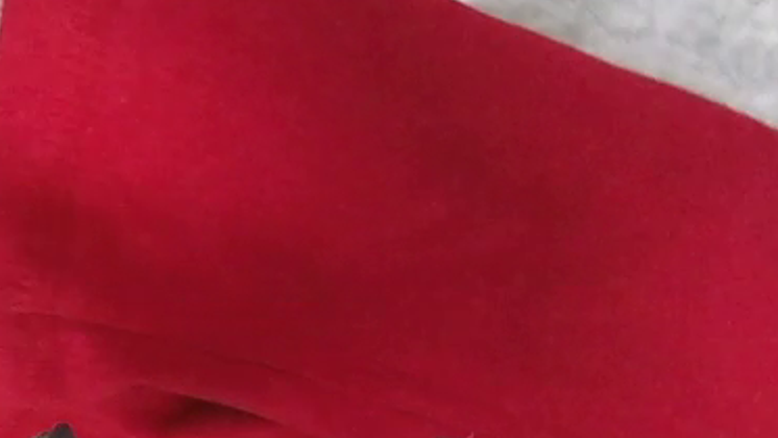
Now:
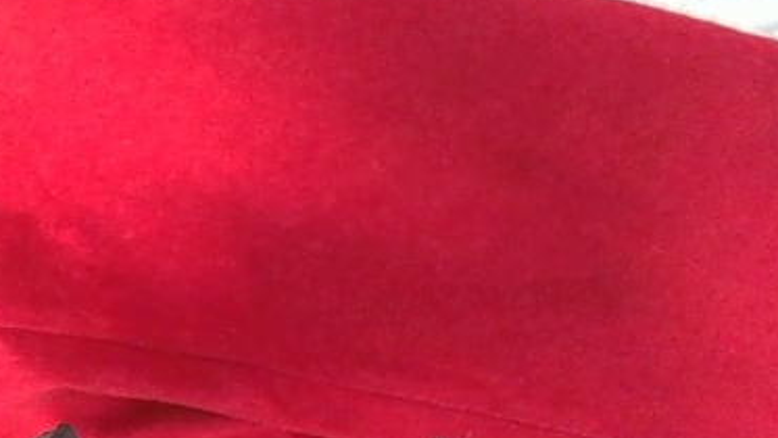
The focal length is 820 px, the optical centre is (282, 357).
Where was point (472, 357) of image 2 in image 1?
[493, 385]
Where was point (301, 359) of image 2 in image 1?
[340, 372]
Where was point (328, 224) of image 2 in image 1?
[384, 251]
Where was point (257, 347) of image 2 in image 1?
[302, 357]
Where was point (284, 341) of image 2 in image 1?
[327, 354]
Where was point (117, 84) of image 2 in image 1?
[214, 103]
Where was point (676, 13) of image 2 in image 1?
[712, 102]
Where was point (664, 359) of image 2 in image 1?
[659, 402]
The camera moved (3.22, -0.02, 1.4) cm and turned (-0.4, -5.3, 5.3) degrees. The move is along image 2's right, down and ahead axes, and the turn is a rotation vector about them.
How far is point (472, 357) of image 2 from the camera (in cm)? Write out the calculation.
Match in image 1: (493, 385)
Lens distortion: small
Without the rotation = (493, 385) rotated by (0.4, 5.3, -5.3) degrees = (577, 356)
Shift in x = 577 - 472 = 105 px
Pixels from centre = 577 - 282 = 295 px
Depth = (focal length · move right - pixels from centre · move ahead) / shift = (820 · 3.22 - 295 · 1.4) / 105 = (2640.4 - 413) / 105 = 2227.4 / 105 = 21.2 cm
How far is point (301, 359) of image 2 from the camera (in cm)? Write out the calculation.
Match in image 1: (340, 372)
Lens distortion: small
Without the rotation = (340, 372) rotated by (0.4, 5.3, -5.3) degrees = (418, 357)
Shift in x = 418 - 301 = 117 px
Pixels from centre = 418 - 282 = 136 px
Depth = (focal length · move right - pixels from centre · move ahead) / shift = (820 · 3.22 - 136 · 1.4) / 117 = (2640.4 - 190.4) / 117 = 2450 / 117 = 20.9 cm
